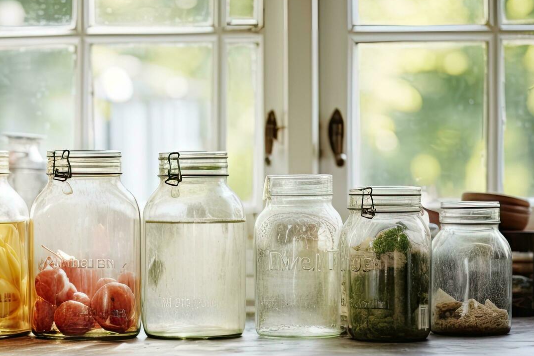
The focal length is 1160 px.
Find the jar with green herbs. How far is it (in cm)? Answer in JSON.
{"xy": [386, 264], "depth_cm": 116.7}
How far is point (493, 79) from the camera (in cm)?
149.9
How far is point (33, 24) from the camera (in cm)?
151.9
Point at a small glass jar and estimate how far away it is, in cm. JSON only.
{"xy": [85, 248], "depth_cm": 121.2}
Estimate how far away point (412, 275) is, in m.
1.17
